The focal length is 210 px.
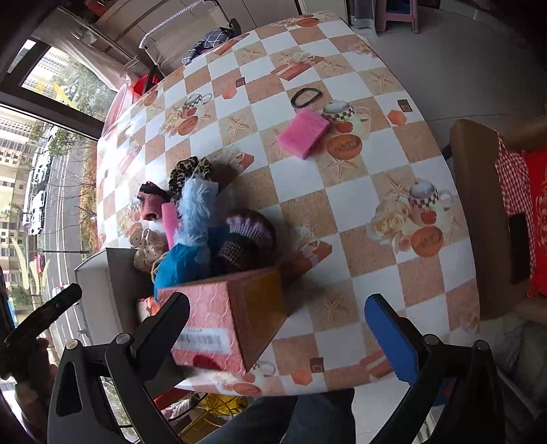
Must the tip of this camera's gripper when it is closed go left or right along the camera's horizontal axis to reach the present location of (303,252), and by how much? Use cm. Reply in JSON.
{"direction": "right", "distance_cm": 3.6}

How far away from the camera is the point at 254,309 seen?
182 mm

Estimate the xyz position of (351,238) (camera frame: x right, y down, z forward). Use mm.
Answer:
(100, 6, 266)

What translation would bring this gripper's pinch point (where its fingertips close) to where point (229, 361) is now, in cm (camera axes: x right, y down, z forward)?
(-3.8, 6.5, 1.3)

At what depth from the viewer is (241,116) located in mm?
324

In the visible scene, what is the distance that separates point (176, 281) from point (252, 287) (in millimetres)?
89

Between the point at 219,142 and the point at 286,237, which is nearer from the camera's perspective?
the point at 286,237

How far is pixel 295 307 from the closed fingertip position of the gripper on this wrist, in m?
0.168

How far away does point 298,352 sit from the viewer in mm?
272

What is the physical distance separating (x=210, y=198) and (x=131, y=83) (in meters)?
1.414

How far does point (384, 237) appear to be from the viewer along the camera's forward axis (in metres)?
0.253

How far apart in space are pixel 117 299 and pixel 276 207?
0.998 feet

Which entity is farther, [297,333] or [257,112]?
[257,112]

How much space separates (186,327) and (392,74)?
0.465 metres

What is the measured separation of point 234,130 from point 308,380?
0.421 m

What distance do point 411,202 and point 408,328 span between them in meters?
0.229

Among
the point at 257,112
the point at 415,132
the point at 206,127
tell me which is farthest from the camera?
the point at 206,127

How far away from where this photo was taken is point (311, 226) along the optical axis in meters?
0.281

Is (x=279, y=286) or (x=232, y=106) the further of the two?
(x=232, y=106)

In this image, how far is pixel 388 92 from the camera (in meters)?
0.252

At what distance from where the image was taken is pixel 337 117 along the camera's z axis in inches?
10.93

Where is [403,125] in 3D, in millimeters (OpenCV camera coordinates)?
(193, -164, 247)

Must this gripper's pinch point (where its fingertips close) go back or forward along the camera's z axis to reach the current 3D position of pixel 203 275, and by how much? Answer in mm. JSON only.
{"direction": "forward", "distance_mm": 102}

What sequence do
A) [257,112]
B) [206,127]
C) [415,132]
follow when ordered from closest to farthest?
1. [415,132]
2. [257,112]
3. [206,127]

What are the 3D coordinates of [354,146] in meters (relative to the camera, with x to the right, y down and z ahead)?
(0.113, -0.126, 0.270)

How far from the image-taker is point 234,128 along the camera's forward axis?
326 millimetres

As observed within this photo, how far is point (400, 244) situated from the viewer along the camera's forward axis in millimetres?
246
